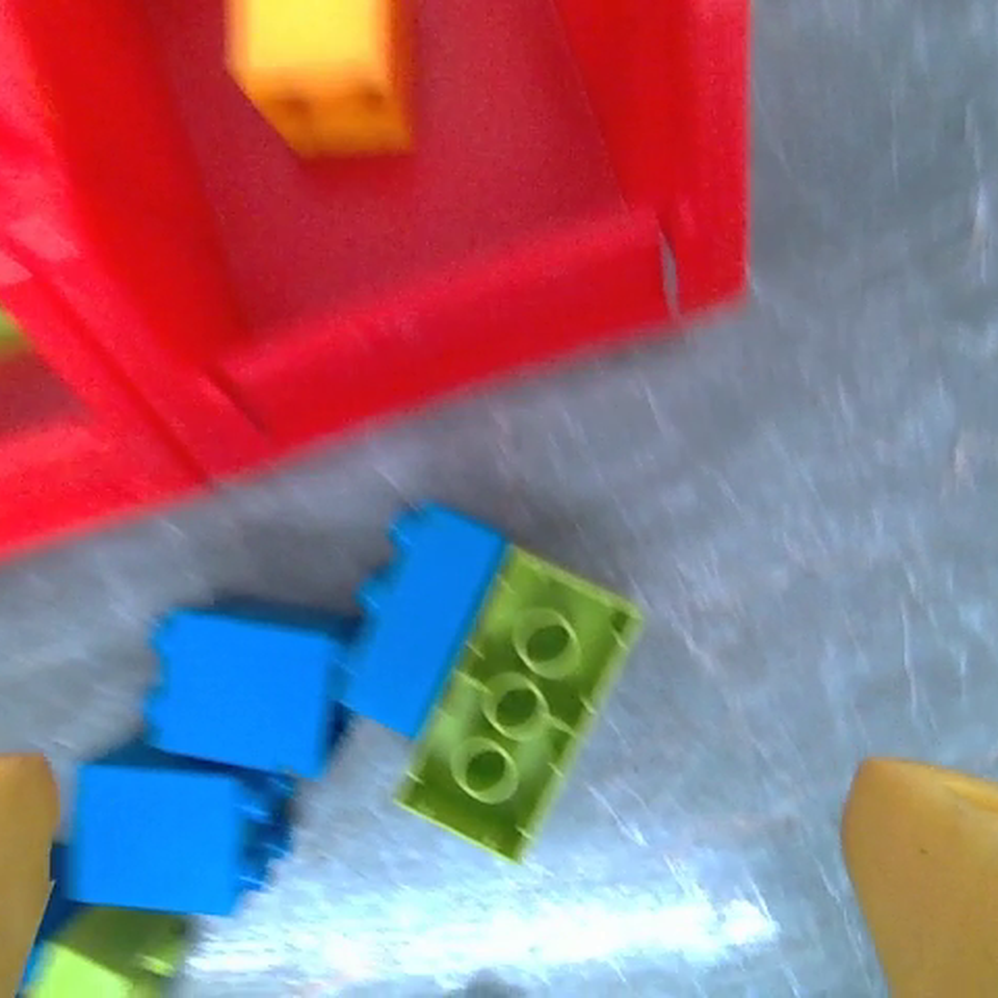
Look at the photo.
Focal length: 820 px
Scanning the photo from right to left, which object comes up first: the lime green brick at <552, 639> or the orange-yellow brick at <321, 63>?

the lime green brick

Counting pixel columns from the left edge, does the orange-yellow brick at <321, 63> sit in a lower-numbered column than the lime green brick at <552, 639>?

yes

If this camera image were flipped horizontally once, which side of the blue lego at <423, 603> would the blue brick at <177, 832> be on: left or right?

right

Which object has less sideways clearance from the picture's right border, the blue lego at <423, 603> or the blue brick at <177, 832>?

the blue lego

